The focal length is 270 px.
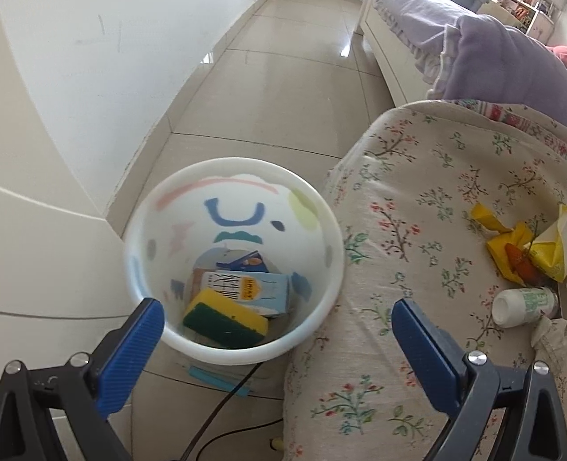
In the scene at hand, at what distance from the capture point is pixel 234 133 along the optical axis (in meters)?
0.718

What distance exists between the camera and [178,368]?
0.423m

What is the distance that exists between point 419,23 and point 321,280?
25.22 inches

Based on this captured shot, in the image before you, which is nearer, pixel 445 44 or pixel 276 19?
pixel 445 44

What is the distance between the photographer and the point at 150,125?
574 millimetres

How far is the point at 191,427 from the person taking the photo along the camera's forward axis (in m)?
0.374

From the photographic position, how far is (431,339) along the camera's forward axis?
0.244 feet

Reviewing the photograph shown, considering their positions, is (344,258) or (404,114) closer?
(344,258)

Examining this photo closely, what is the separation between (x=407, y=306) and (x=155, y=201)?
8.72 inches

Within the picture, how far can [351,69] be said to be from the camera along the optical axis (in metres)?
1.019

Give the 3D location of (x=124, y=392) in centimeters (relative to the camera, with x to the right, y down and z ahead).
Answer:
(-4.9, 5.1, 6.3)

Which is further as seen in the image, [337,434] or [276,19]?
[276,19]

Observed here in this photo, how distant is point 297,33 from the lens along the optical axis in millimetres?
1169

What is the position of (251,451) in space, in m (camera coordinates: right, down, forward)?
(-0.054, 0.394, 0.365)

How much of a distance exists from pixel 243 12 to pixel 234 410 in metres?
1.603

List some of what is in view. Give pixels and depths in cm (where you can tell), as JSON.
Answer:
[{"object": "white wall", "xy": [110, 55], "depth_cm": 33.4}, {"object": "black cable", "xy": [219, 406]}, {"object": "white bin", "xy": [332, 233], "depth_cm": 23.8}, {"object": "carton", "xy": [250, 289], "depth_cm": 32.5}, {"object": "yellow-green sponge", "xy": [223, 318], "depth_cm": 27.7}]

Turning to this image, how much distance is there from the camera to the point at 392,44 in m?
0.819

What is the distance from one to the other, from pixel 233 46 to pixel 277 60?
0.232 metres
